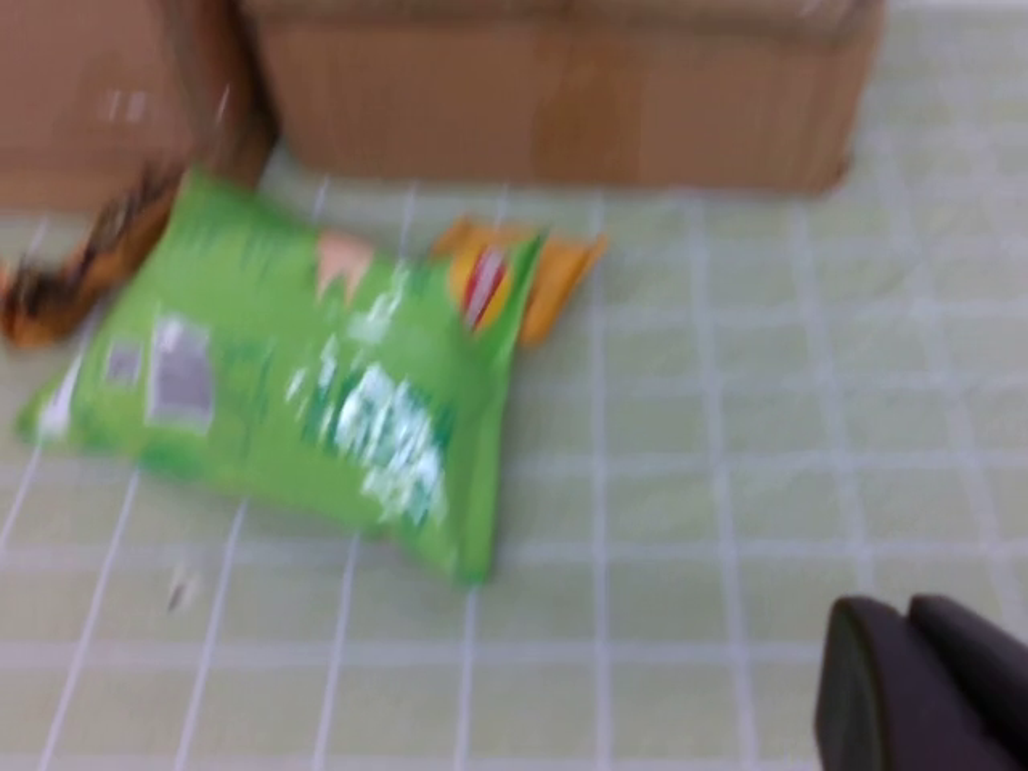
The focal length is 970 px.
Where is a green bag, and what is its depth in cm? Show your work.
Pixel: (283, 365)
Edge pixels: (96, 333), (504, 409)
Size in the image = √((504 - 96)² + (409 - 333)²) = 415 px
Physical size ≈ 16.9 cm
Depth = focal length · physical size / size in the image = 970 · 16.9 / 415 = 39.5 cm
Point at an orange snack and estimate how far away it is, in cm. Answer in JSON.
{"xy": [566, 261], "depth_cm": 43.8}
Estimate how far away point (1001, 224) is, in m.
0.475
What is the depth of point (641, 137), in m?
0.471
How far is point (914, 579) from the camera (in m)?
0.362
